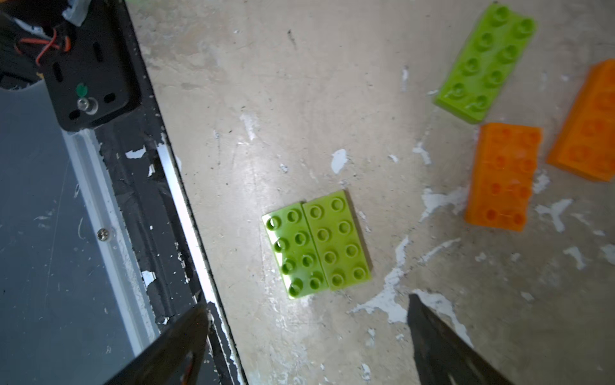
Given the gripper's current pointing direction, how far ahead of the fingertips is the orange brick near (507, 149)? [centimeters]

7.5 cm

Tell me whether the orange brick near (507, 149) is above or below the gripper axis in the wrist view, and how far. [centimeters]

Up: 4.8 cm

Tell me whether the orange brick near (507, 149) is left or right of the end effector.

Right

